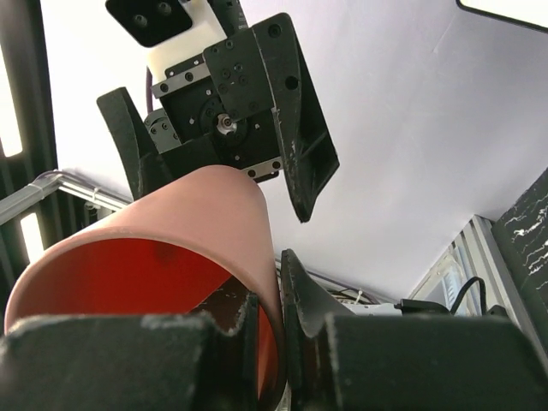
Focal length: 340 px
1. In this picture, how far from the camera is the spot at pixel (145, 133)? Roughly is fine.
23 centimeters.
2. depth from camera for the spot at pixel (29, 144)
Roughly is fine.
213 centimeters.
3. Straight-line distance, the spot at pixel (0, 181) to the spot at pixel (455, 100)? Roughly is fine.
246 centimeters.
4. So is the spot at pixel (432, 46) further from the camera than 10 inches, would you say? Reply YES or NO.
YES.
